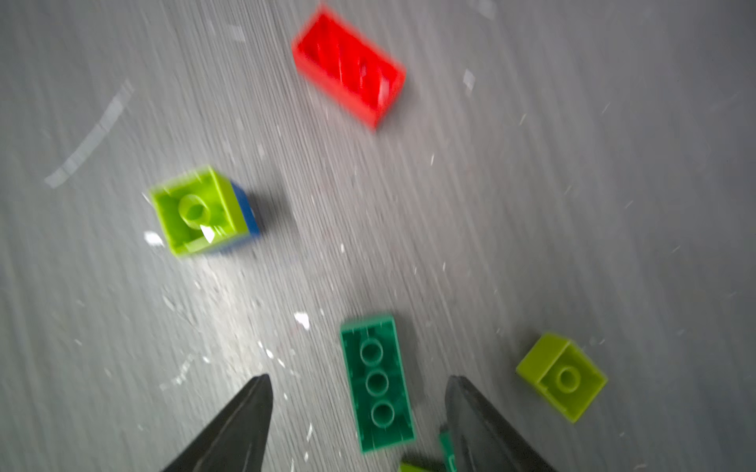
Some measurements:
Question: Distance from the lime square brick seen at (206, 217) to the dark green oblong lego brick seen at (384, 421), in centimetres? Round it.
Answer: About 14 cm apart.

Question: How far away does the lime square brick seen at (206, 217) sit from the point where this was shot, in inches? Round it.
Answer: Maybe 5 in.

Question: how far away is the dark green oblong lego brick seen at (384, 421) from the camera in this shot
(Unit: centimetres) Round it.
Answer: About 15 cm from the camera.

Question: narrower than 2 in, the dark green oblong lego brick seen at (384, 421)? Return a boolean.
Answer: true

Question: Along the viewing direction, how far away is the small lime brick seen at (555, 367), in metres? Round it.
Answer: Depth: 0.16 m.

